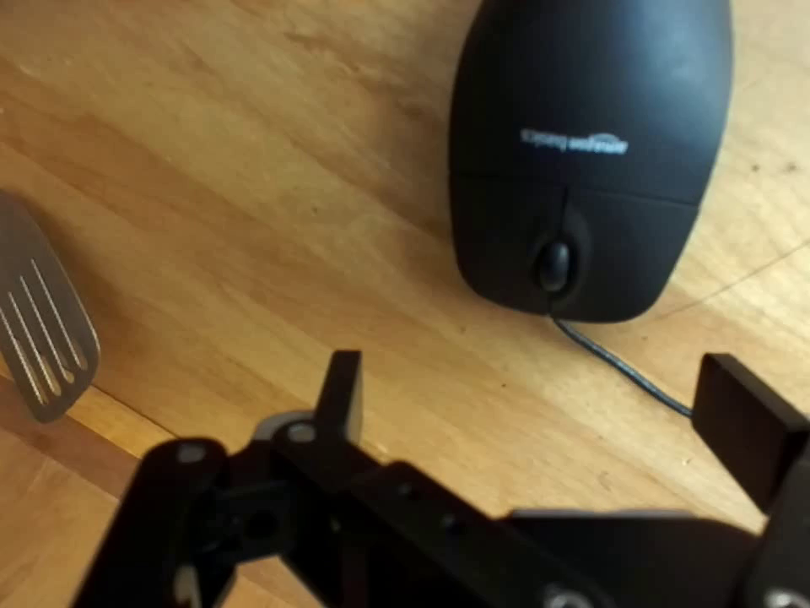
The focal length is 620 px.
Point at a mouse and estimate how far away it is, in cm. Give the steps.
Location: (590, 161)
Edge pixels: (448, 173), (701, 206)
Size in pixels = √((701 − 448)² + (206 − 173)²) = 255 px
Physical size ≈ 5.7 cm
Depth = focal length × physical size ÷ size in pixels = 620 × 5.7 ÷ 255 = 13.9 cm
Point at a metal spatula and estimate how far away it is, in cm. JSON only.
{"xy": [37, 313], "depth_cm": 23.8}
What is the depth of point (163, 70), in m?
0.189
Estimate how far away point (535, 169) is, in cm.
13.7
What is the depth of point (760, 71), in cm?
14.2
